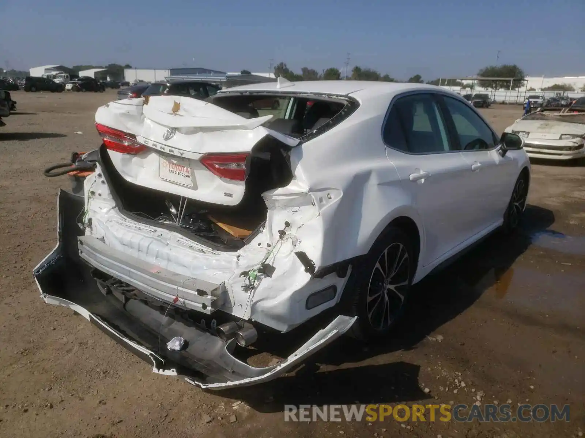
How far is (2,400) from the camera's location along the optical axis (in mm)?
2578

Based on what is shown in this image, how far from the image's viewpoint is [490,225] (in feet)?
15.6

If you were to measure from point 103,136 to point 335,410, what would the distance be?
228 centimetres

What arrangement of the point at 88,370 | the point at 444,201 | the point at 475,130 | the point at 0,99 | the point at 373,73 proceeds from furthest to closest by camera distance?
the point at 373,73 → the point at 0,99 → the point at 475,130 → the point at 444,201 → the point at 88,370

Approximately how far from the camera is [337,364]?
296 cm

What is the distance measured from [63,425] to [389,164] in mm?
2362

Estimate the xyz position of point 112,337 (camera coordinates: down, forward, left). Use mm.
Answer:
(683, 2650, 1036)

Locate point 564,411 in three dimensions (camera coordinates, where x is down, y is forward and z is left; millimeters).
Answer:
(1094, 2613, -1540)

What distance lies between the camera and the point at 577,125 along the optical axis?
11133 millimetres

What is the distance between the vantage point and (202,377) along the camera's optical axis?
2.37 m

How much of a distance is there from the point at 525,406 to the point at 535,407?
0.06m

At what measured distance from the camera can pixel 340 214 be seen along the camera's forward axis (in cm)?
244

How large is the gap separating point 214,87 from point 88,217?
51.4ft

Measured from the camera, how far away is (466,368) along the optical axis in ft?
9.78

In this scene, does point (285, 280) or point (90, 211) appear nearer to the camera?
point (285, 280)

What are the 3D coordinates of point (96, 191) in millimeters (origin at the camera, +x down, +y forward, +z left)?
(-191, 3242, 1377)

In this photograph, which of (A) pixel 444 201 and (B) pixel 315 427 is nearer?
(B) pixel 315 427

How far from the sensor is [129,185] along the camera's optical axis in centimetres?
338

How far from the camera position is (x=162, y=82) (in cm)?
1972

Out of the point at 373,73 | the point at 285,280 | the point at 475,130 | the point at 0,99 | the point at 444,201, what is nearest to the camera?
the point at 285,280

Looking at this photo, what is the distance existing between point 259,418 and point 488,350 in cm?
169

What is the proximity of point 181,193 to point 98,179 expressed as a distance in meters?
0.86

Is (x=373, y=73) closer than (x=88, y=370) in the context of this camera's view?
No
